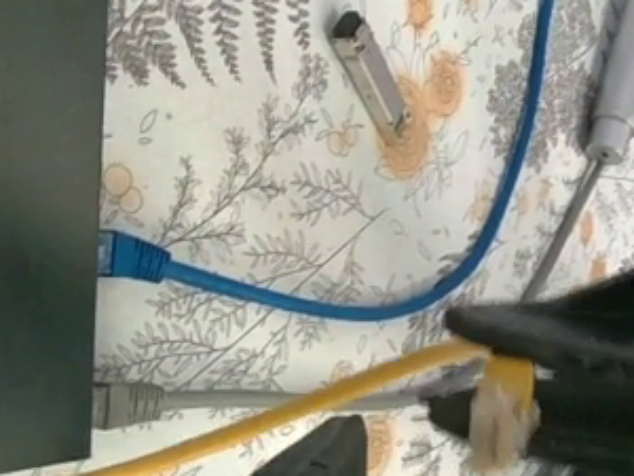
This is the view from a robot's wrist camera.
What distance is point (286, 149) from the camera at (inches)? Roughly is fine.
Depth: 14 in.
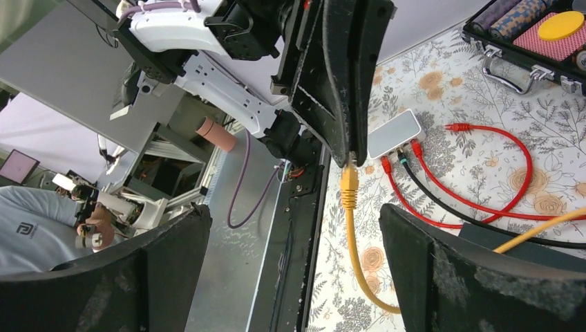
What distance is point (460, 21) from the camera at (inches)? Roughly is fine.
Depth: 26 in.
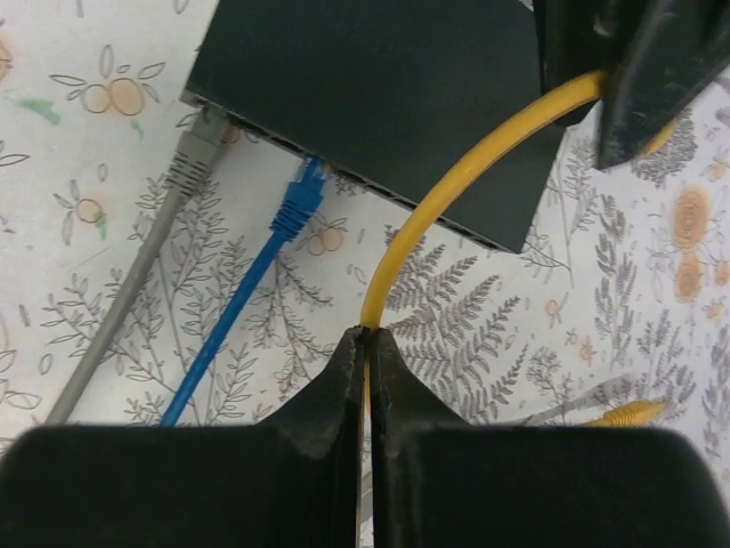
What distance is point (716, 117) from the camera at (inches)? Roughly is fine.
Depth: 13 in.
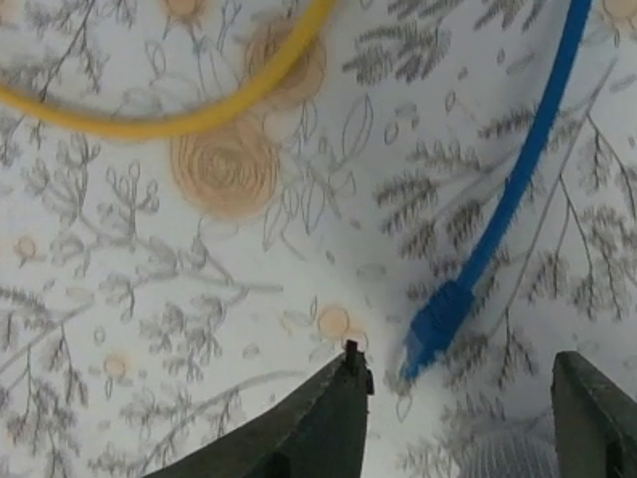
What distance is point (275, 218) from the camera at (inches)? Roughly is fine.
Depth: 10 in.
